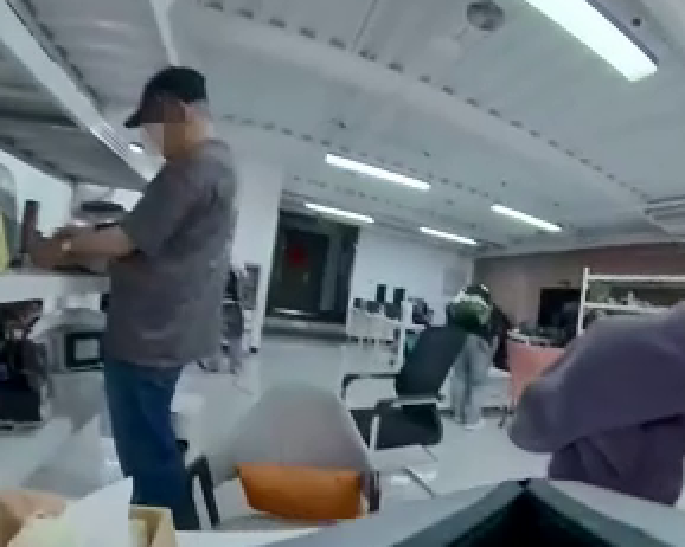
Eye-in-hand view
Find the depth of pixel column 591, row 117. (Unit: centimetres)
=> 242.8 centimetres
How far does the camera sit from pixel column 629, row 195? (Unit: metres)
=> 3.323 metres
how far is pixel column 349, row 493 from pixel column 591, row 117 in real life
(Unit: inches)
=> 126.1 inches
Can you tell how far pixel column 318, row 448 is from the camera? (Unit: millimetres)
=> 1083 millimetres
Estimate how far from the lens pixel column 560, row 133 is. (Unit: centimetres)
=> 288.3 centimetres
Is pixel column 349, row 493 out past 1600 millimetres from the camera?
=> No
